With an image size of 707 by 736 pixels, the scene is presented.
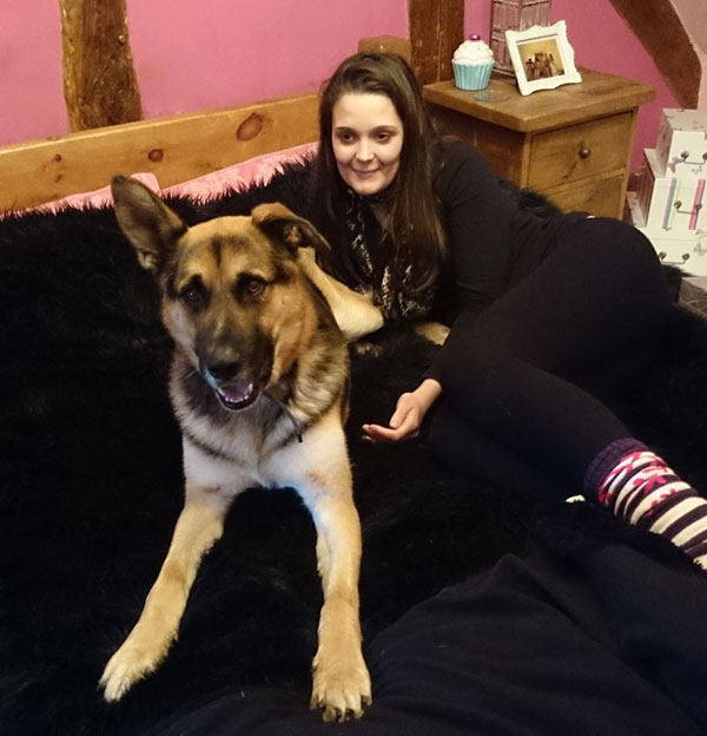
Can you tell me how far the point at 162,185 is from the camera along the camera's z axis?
8.15 feet

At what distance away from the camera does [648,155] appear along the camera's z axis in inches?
125

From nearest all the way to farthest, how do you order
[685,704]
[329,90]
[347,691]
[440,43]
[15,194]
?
[685,704], [347,691], [329,90], [15,194], [440,43]

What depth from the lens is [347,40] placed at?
8.89 feet

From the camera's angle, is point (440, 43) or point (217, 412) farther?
point (440, 43)

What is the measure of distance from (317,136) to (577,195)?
100 cm

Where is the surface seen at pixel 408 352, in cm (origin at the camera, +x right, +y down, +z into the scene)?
(15, -4, 200)

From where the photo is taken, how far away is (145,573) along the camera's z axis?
4.59 ft

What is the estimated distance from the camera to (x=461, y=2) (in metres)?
2.83

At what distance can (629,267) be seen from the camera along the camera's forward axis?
63.3 inches

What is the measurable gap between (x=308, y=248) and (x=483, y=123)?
1.24m

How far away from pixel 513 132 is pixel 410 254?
0.97m

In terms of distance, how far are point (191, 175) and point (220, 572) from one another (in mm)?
1590

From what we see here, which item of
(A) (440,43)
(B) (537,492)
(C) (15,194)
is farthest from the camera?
(A) (440,43)

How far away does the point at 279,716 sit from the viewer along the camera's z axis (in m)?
1.00

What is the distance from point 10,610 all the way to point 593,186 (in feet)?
7.90

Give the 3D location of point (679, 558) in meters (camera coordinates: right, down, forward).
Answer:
(0.46, 0.27, 1.03)

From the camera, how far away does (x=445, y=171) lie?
1.85 meters

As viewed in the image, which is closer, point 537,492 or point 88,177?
point 537,492

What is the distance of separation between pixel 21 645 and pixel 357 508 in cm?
67

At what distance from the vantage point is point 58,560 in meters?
1.38

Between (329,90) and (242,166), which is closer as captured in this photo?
(329,90)

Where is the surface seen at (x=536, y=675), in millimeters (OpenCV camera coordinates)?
(240, 402, 955)
